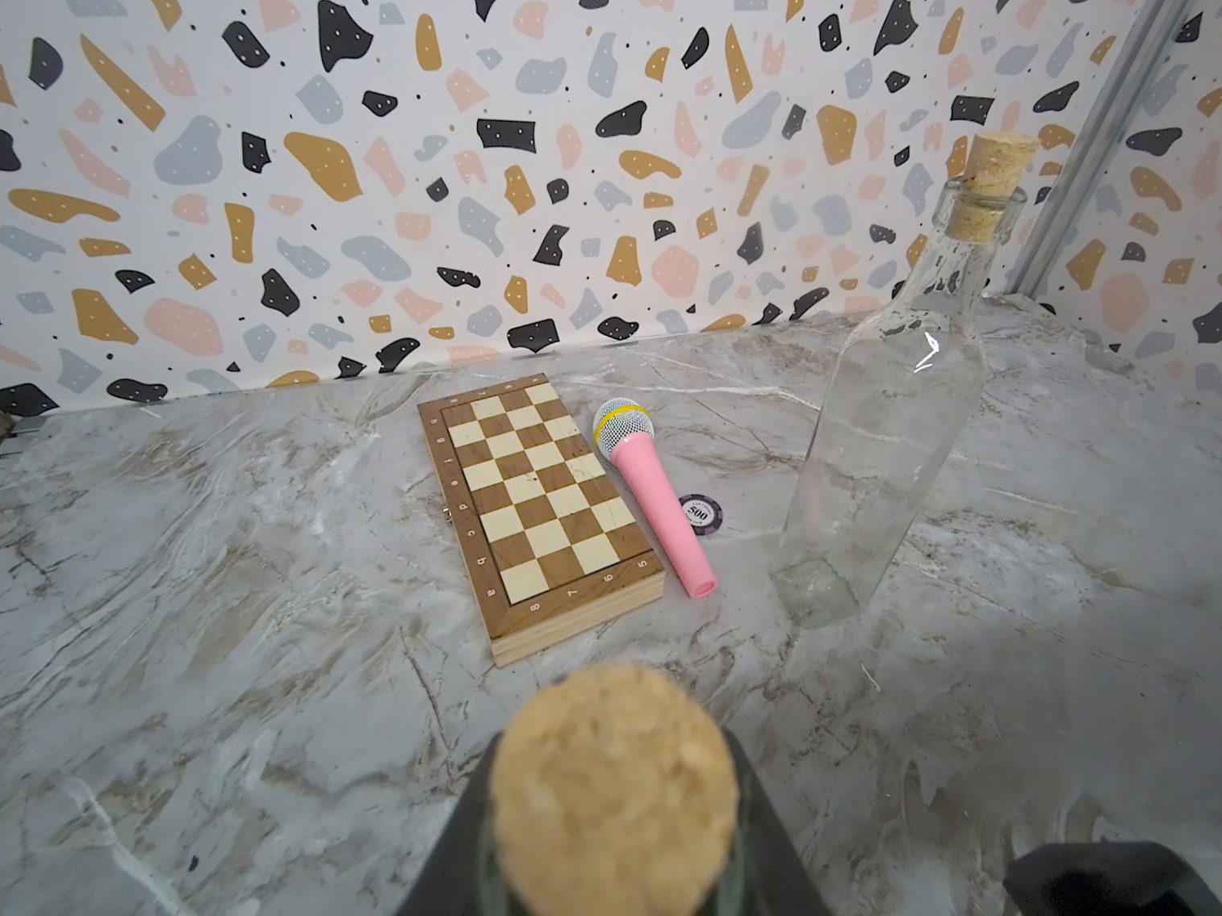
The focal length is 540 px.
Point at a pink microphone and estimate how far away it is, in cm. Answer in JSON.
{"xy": [622, 423], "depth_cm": 44.2}
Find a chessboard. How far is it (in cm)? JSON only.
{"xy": [563, 564], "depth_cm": 36.4}
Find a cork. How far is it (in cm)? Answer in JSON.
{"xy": [999, 161], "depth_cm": 20.5}
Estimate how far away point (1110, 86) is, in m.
0.603
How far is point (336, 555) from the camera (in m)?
0.403
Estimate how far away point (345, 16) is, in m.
0.414
